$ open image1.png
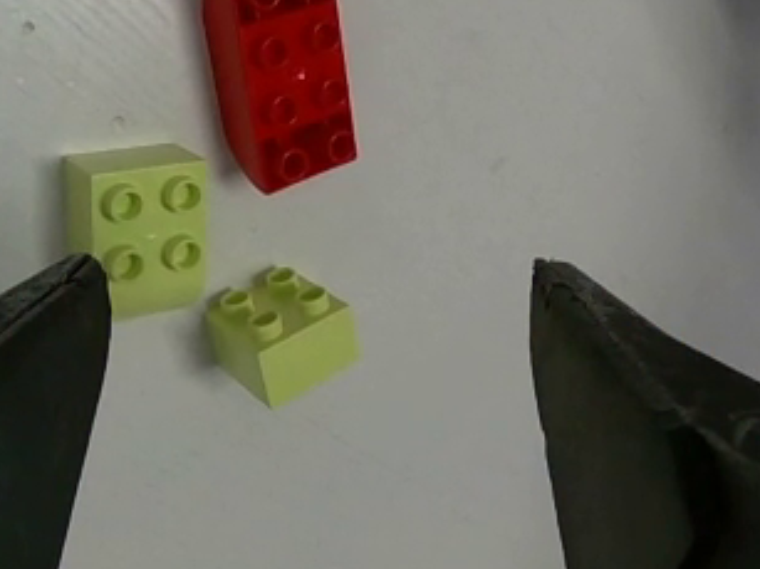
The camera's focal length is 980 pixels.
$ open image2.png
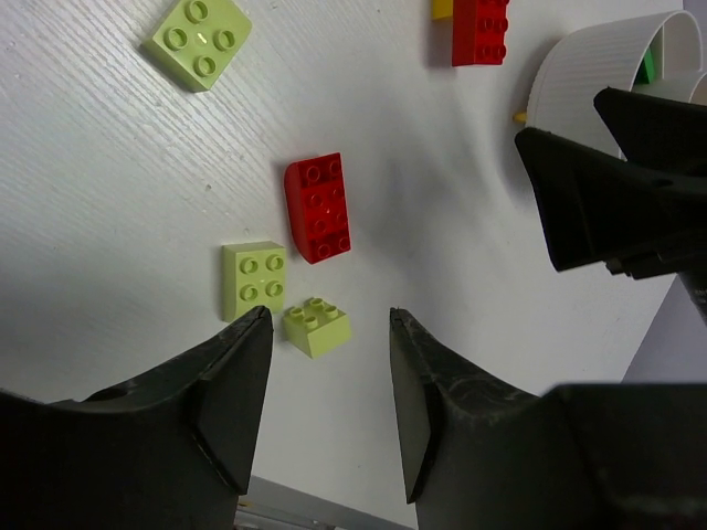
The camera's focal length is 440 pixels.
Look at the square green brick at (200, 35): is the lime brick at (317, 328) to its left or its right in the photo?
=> right
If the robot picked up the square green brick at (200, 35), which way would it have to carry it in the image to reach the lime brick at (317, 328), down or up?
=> down
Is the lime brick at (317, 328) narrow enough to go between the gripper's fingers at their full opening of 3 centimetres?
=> no
